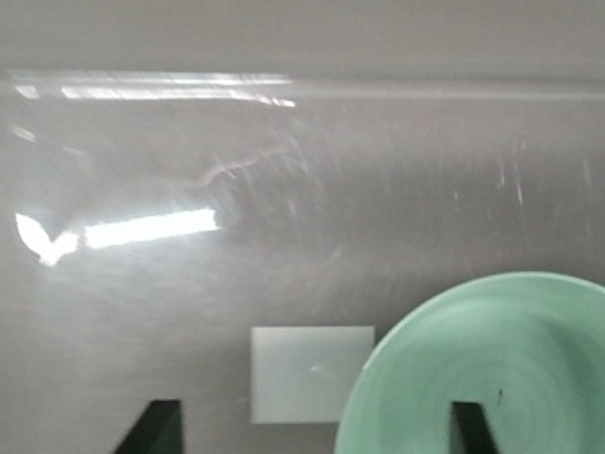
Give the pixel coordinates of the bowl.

(565, 389)

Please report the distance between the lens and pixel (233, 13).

19.8 centimeters

